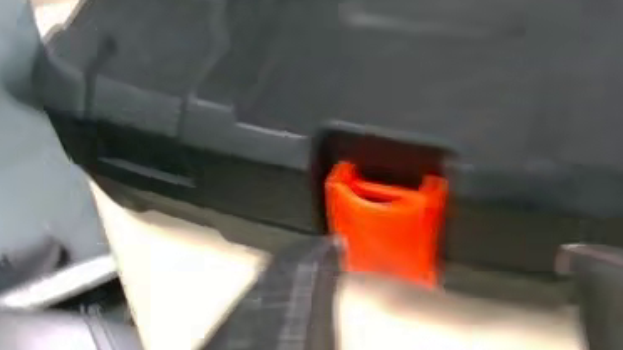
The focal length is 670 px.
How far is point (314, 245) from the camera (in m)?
0.101
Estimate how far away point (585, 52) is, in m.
0.186
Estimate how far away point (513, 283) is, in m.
0.187
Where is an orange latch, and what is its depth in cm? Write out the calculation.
Position in the image: (387, 226)
Edge pixels: (329, 214), (440, 232)
Apparent size = √((440 − 329)² + (232 − 214)²) = 112 px
Real size ≈ 2.9 cm
Distance = focal length × real size / apparent size = 670 × 2.9 / 112 = 17.3 cm
